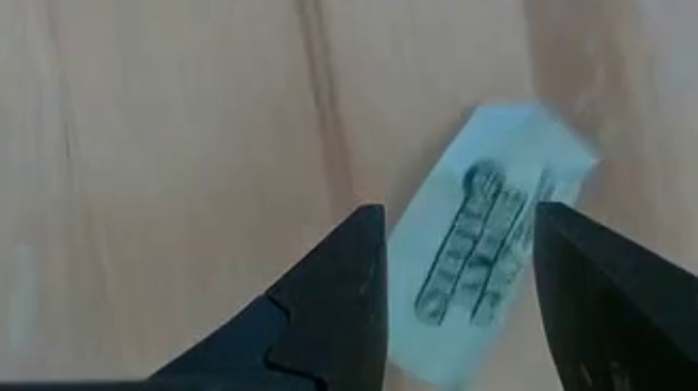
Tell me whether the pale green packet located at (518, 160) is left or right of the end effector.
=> Right.
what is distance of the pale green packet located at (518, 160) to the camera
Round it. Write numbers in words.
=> Fifteen centimetres.
